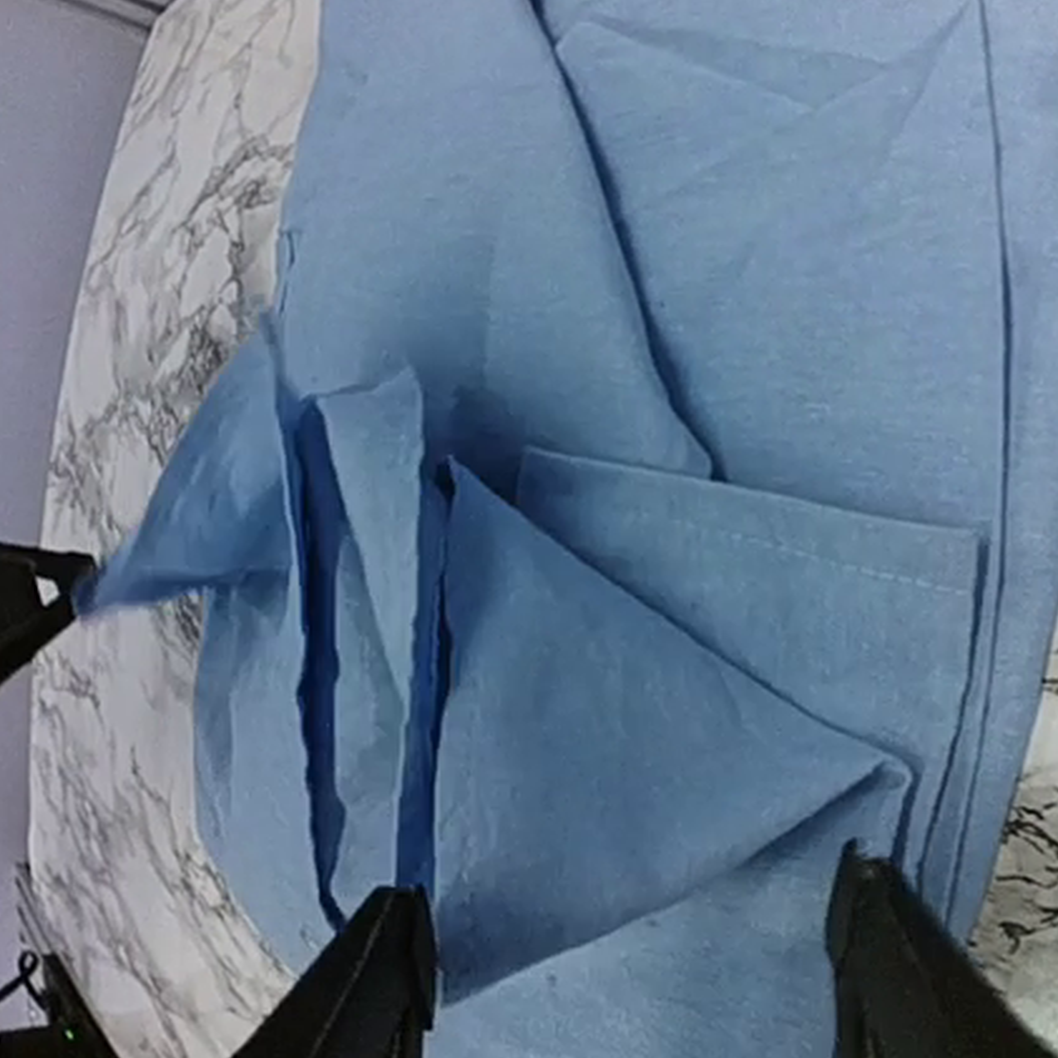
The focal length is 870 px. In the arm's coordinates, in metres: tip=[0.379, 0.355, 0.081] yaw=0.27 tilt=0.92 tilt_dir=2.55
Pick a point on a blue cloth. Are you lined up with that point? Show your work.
Blue cloth: pixel (616, 513)
Where the gripper would land if it went straight down: (811, 846)
Offset right in the picture ≈ -0.038 m
Offset up in the picture ≈ 0.059 m
Picture right, in the arm's axes = (cos(yaw), sin(yaw)) = (cos(0.27), sin(0.27)) = (0.964, 0.267)
Picture up, in the arm's axes = (-sin(yaw), cos(yaw)) = (-0.267, 0.964)
Move = offset right × picture right + offset up × picture up = -0.038 × (0.964, 0.267) + 0.059 × (-0.267, 0.964) = (-0.052, 0.047) m
Goal = tip + move = (0.379, 0.355) + (-0.052, 0.047) = (0.327, 0.402) m
Distance to move = √((-0.052)² + 0.047²) = 0.070 m
Lined up (within 0.02 m)? 0.070 ≥ 0.02, so no
